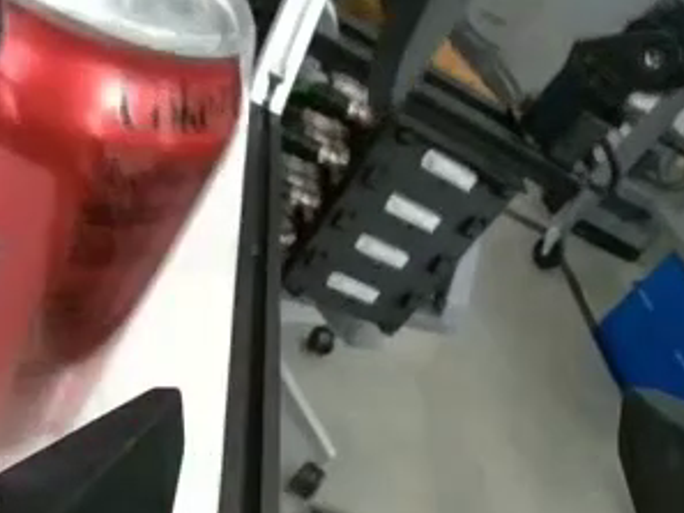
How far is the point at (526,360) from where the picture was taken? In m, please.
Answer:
Roughly 2.14 m from the viewpoint.
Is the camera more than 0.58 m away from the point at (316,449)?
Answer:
yes
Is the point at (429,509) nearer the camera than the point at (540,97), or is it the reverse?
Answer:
It's the point at (540,97).
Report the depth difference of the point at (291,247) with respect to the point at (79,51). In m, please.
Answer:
I'd say 0.52 m.
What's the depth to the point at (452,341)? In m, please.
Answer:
Looks like 1.99 m.
